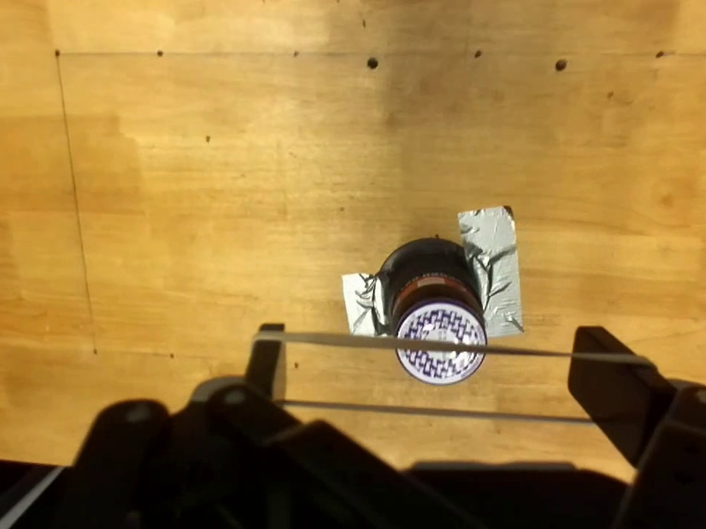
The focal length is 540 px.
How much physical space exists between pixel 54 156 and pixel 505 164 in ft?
1.42

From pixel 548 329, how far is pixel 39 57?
0.55m

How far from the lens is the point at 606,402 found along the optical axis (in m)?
0.14

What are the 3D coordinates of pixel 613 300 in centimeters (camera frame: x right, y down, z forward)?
(24.1, 3.4, 51.1)

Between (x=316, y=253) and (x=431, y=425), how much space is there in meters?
0.21

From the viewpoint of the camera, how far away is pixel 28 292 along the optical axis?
559mm

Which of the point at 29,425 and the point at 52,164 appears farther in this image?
the point at 29,425

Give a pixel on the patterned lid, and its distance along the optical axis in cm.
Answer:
[441,368], 39.6 cm

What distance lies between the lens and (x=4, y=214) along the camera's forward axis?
0.54m

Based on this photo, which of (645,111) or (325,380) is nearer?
(645,111)

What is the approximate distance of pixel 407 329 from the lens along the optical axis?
0.39 metres

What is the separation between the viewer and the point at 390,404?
21.83 inches

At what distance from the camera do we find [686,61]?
0.46 m

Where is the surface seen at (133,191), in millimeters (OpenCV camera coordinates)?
(-217, -72, 523)

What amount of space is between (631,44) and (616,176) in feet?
0.36

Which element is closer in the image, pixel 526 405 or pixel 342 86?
pixel 342 86

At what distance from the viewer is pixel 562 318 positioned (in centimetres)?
51.9

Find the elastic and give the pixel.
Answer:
(362, 341)

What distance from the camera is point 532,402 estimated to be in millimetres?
541
